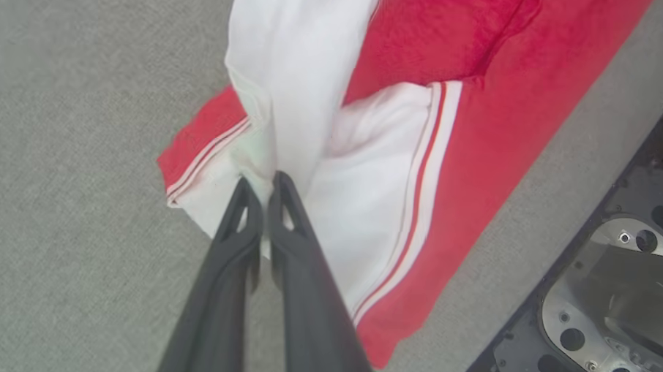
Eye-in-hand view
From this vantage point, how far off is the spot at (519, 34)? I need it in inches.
9.1 inches
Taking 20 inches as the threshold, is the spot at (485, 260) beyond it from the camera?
nope
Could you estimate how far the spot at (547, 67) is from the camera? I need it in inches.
9.2 inches
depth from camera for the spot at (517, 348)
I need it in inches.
18.5 inches
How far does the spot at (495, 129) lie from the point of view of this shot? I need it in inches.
9.1 inches
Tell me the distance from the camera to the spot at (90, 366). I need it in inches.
8.9 inches
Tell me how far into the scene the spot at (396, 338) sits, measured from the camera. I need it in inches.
9.2 inches
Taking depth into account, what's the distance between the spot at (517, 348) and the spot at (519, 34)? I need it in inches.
15.3 inches
